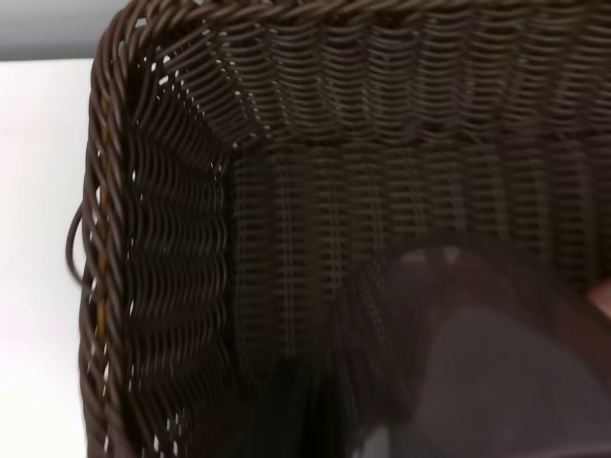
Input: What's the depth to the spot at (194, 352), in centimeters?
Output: 26 cm.
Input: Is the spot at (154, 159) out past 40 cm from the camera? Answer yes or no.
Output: No.
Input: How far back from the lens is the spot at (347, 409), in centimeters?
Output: 10 cm.
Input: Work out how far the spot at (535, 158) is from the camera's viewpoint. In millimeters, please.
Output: 286 mm.
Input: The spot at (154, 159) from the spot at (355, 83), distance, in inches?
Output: 4 in.
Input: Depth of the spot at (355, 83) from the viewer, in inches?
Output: 11 in.
